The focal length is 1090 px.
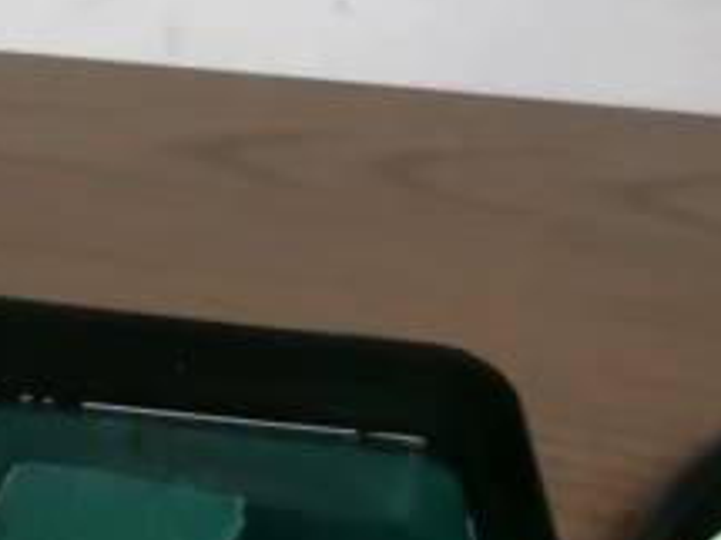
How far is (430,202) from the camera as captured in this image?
1.689 ft

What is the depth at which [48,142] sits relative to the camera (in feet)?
1.683

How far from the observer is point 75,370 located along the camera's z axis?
1.134 ft

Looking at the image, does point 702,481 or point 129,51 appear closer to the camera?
point 702,481

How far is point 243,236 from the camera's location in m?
0.468

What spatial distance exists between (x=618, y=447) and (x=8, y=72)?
369mm

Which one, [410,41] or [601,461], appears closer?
[601,461]

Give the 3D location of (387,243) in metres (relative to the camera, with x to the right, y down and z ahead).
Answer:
(0.009, -0.011, 0.481)

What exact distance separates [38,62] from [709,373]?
37.0cm

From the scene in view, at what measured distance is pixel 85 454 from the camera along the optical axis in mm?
338

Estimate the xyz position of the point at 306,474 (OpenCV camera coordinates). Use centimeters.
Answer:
(-1.8, 6.4, 34.8)

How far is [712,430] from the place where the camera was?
408 millimetres

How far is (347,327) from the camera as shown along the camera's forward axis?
0.424 m

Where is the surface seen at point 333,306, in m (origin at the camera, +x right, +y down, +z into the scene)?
(-0.012, 0.014, 0.435)

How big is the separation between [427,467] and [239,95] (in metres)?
0.288

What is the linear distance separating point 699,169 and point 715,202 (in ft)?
0.113

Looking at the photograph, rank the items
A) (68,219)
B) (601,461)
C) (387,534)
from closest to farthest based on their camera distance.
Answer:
(387,534), (601,461), (68,219)

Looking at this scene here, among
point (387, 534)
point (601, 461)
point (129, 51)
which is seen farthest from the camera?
point (129, 51)

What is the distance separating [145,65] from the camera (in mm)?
598

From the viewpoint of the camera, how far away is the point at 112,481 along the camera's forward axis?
0.953 feet

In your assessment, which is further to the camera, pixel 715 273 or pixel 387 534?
pixel 715 273

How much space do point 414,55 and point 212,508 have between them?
1.210ft

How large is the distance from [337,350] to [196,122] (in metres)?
0.239
